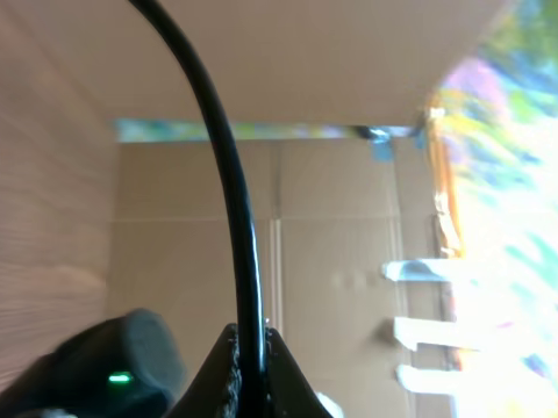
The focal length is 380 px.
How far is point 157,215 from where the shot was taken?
94.9 cm

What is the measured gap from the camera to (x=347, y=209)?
96.0 centimetres

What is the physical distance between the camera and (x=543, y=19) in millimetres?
1064

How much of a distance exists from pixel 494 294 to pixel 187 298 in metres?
0.730

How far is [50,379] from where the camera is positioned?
0.748 ft

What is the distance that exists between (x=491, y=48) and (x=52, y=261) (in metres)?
1.180

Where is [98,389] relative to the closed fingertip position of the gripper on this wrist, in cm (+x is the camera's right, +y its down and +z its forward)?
(-10.3, 7.6, 12.6)

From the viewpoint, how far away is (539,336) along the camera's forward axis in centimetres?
89.8

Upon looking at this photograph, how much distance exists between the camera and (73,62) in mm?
678

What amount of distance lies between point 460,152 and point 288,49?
56.8 centimetres

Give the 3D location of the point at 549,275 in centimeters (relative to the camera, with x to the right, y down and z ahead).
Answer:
(64.0, 15.9, 92.9)

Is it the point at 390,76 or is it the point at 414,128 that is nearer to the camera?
the point at 390,76

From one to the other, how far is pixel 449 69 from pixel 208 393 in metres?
0.779

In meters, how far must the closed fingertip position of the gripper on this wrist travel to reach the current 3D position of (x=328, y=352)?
0.859

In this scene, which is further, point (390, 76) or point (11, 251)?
point (390, 76)

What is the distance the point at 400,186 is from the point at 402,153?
87mm

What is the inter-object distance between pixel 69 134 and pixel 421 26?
2.157 feet

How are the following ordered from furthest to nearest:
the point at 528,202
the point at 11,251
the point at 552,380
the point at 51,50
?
the point at 528,202
the point at 552,380
the point at 51,50
the point at 11,251

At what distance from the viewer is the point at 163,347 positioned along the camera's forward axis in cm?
25.4

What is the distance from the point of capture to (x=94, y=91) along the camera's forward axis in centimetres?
78.4

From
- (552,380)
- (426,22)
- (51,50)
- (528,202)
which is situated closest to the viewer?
(426,22)

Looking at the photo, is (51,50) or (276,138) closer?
(51,50)

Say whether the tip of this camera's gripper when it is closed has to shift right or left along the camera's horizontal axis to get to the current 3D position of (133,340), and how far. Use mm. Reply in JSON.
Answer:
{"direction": "left", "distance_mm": 84}

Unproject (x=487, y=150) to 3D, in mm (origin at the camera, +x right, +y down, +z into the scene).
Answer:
(528, -149, 987)

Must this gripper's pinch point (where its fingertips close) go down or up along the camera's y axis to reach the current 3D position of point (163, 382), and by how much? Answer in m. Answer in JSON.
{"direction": "down", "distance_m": 0.076}

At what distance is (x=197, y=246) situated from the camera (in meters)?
0.936

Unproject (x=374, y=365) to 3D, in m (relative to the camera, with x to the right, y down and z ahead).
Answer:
(0.221, 0.362, 0.885)
